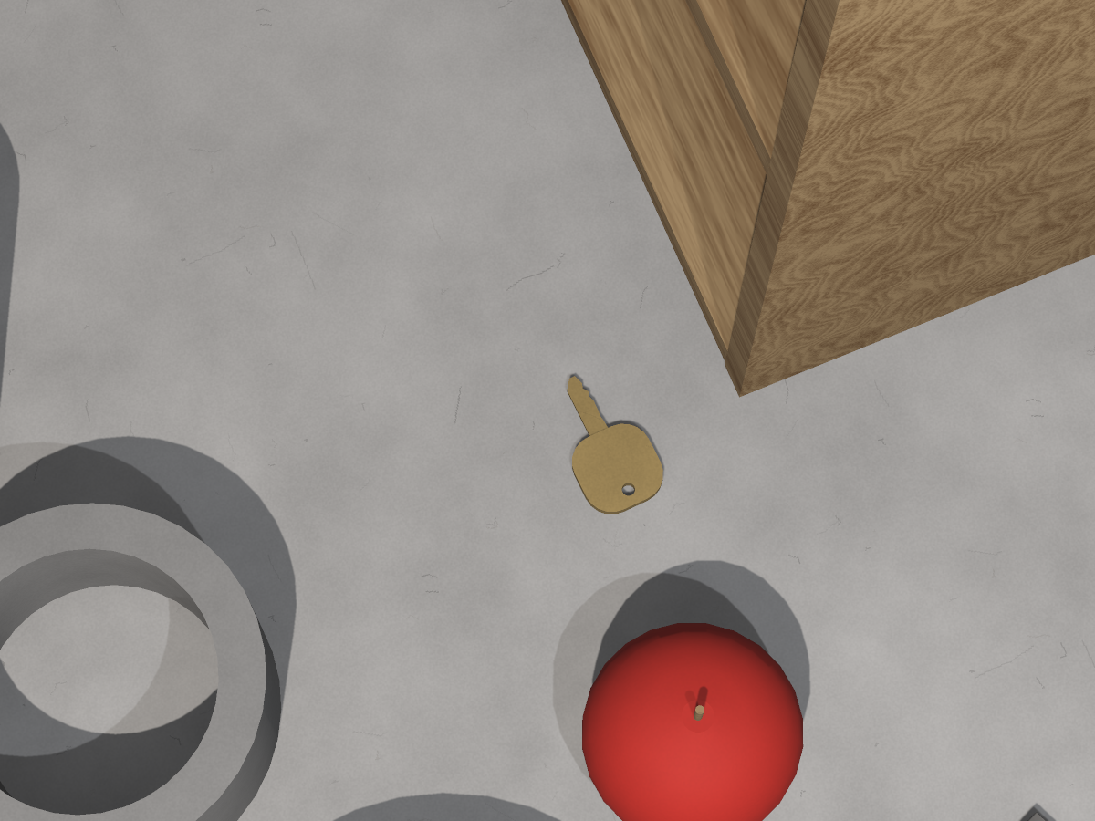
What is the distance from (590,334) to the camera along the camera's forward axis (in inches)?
33.99

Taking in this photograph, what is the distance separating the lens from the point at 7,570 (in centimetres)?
79.3

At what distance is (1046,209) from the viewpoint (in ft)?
2.615

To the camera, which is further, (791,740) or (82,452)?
(82,452)

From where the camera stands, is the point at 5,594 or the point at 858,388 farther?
the point at 858,388

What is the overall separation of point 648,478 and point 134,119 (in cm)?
20.0

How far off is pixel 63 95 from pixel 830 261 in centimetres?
27.1

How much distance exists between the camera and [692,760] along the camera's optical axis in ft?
2.524

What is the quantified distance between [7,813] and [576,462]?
200mm

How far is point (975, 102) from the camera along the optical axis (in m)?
0.677

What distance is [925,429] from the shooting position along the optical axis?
855 millimetres

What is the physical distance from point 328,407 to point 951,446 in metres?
0.192

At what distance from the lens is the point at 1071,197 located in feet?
2.612

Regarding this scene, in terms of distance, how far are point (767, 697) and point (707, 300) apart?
13.7 centimetres

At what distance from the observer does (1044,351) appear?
0.862m

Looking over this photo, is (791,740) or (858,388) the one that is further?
(858,388)

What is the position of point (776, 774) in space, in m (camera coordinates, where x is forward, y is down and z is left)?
(0.779, 0.102, -0.064)

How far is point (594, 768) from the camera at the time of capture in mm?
788

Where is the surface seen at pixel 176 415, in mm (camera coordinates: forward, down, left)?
(855, 2, 114)

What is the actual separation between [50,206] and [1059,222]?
0.312 metres

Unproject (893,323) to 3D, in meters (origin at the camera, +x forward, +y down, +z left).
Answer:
(0.849, -0.027, -0.106)
